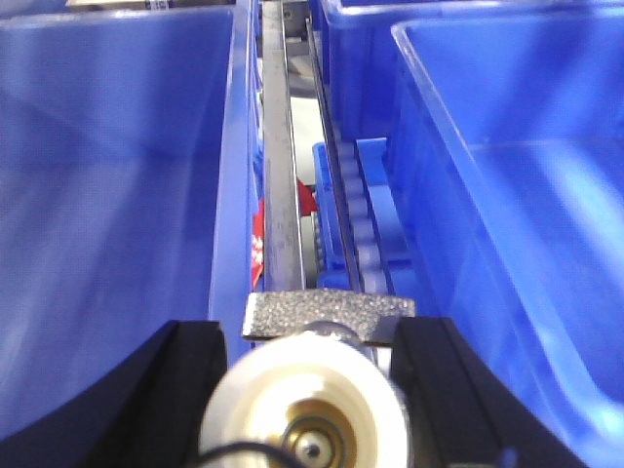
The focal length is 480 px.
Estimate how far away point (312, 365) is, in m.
0.09
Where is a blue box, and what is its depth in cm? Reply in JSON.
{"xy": [505, 153], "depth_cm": 57.6}
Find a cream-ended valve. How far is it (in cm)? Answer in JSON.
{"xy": [306, 394], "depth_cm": 9.4}
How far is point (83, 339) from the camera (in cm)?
39.6
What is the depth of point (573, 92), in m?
0.54
